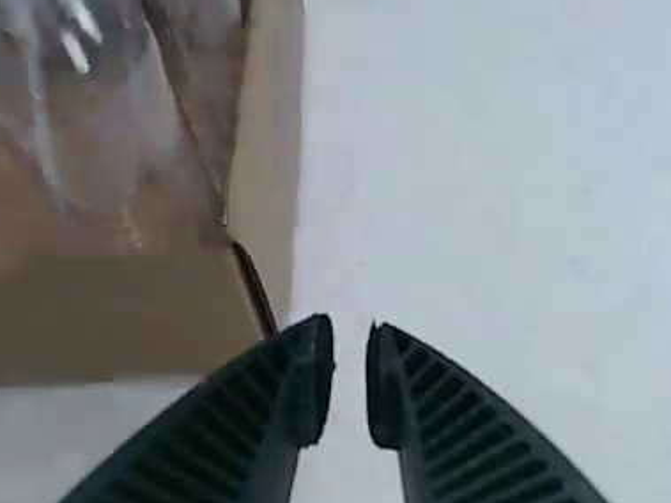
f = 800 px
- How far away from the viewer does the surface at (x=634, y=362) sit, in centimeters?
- 22.1 cm, roughly.
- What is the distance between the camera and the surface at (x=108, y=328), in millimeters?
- Its depth is about 225 mm.
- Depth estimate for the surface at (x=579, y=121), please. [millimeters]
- Approximately 284 mm.
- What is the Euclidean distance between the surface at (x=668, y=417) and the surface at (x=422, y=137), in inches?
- I get 5.2 in.
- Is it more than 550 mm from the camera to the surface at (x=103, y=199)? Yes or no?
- no
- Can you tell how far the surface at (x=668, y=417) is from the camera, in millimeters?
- Close to 209 mm.
